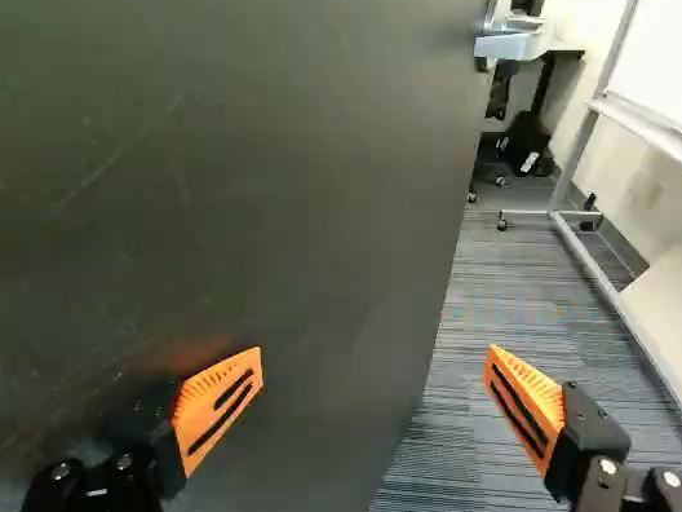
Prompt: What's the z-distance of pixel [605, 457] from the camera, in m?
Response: 0.097

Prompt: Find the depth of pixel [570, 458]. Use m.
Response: 0.096

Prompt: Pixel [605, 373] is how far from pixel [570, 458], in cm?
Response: 133.5

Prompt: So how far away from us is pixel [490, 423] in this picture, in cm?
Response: 92.6

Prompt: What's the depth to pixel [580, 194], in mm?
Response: 1901

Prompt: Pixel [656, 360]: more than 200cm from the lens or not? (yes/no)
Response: no

